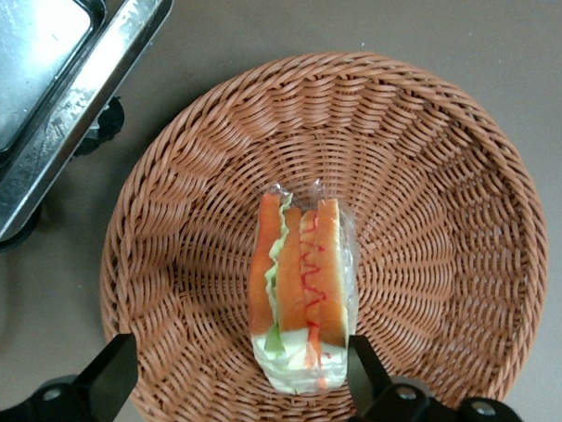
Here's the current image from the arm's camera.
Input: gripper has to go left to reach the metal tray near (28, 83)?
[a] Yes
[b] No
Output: a
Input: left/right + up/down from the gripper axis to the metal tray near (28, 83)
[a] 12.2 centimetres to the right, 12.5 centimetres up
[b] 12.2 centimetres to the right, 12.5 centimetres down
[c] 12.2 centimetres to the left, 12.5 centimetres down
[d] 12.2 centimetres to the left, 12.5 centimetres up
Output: d
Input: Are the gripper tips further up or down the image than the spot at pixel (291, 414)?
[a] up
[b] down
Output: a
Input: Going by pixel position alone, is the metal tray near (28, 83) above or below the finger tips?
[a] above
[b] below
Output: a
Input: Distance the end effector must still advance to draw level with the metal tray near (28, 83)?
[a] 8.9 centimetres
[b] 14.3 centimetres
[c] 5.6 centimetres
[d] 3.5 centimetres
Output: c
